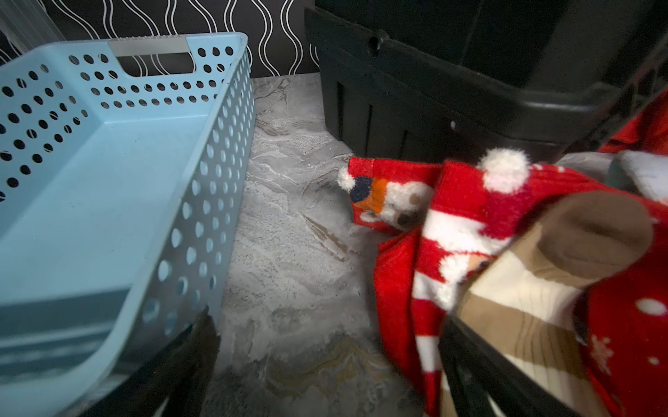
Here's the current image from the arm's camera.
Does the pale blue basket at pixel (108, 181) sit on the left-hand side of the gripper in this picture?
Yep
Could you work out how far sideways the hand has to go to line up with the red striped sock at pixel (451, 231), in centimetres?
Right: 5.7 centimetres
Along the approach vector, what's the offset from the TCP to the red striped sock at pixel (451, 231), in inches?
About 1.1 inches
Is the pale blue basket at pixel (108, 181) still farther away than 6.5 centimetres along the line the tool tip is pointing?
Yep
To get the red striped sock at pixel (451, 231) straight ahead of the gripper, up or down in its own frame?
Up
